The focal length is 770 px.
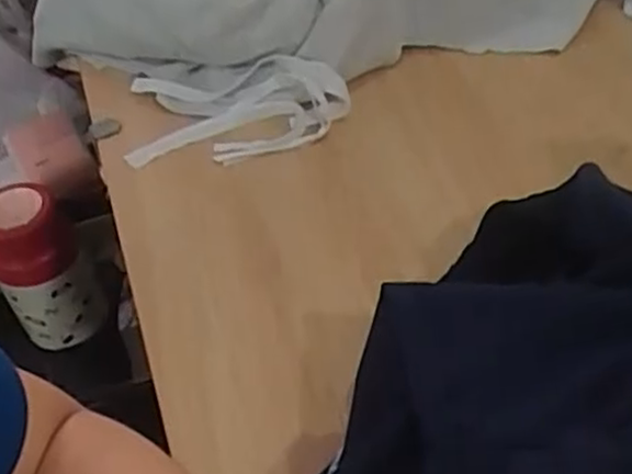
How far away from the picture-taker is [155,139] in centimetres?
63.7

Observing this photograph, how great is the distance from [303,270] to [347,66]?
0.21 m

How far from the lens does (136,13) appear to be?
68.7 cm

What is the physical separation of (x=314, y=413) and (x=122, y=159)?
275 millimetres

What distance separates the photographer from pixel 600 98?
0.62m

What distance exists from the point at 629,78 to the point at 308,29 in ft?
0.89

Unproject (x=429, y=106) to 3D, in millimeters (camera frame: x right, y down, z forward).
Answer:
(97, -111, 655)

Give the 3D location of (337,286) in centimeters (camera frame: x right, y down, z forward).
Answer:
(1.5, 3.4, 52.6)

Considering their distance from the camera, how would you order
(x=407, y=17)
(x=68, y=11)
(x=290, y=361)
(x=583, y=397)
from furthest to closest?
1. (x=68, y=11)
2. (x=407, y=17)
3. (x=290, y=361)
4. (x=583, y=397)

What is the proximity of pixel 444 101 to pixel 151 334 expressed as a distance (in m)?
0.32

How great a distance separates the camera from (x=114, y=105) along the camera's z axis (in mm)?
681

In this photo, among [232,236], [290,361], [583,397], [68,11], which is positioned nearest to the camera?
[583,397]

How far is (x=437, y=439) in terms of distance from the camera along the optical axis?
35.2cm

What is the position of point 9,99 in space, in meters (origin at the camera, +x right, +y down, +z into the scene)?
(-0.402, -0.181, 1.028)

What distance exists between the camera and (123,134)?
0.66 metres

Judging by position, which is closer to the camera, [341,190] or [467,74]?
[341,190]

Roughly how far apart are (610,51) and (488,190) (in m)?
0.19

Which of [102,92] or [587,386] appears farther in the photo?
[102,92]

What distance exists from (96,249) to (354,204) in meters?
0.51

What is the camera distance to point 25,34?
3.452 feet

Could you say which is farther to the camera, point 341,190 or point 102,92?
point 102,92

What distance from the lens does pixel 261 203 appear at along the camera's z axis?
0.59m

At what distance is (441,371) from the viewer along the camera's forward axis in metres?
0.37
